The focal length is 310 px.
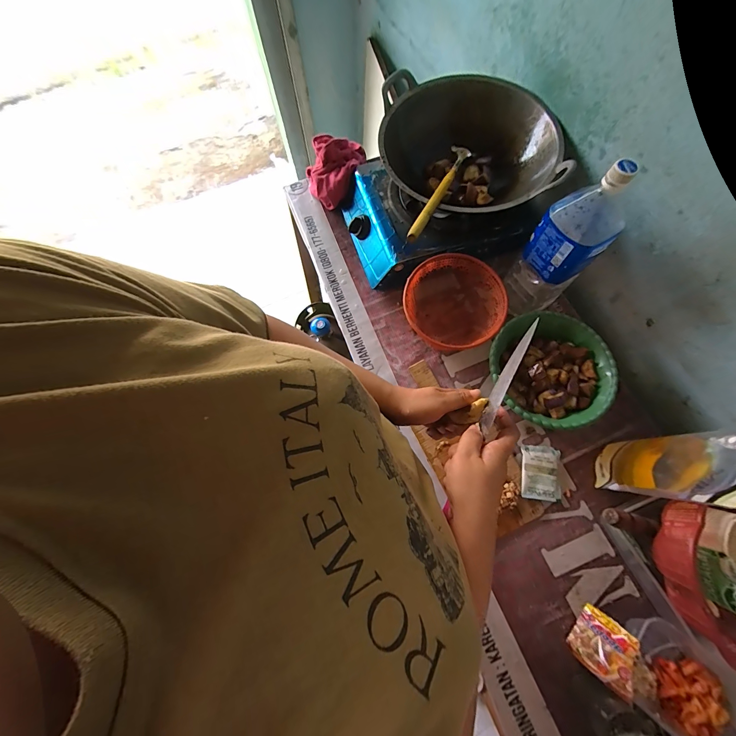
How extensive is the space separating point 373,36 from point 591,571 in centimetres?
146.5

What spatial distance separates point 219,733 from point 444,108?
0.84 m

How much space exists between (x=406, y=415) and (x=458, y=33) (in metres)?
0.86

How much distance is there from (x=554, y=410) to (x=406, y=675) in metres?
0.53

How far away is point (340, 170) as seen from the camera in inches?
28.01

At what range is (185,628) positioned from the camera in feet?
0.40

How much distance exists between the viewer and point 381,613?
15.4cm

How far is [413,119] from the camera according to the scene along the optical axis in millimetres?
624

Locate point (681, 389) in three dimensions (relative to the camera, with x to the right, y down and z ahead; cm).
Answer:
(57.9, 4.0, 58.1)

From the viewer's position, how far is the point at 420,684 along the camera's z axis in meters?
0.14

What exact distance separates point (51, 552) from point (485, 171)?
0.78 metres

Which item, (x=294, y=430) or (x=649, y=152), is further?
(x=649, y=152)

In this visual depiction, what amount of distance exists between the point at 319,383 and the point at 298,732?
14.7 centimetres

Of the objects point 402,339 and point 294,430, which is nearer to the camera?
point 294,430

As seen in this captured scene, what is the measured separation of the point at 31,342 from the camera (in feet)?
0.42

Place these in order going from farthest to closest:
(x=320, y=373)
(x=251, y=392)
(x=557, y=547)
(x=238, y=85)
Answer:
(x=238, y=85), (x=557, y=547), (x=320, y=373), (x=251, y=392)

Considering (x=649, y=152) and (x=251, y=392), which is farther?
(x=649, y=152)

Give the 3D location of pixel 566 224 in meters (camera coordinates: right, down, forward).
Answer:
(0.293, -0.212, 0.464)

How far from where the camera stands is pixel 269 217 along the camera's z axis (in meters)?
1.97

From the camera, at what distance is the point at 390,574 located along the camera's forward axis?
16.5cm

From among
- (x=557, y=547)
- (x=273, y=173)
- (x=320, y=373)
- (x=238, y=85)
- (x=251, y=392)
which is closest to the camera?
(x=251, y=392)

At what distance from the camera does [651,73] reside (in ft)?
1.44

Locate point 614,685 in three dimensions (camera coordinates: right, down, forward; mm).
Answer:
(346, 446, 443)
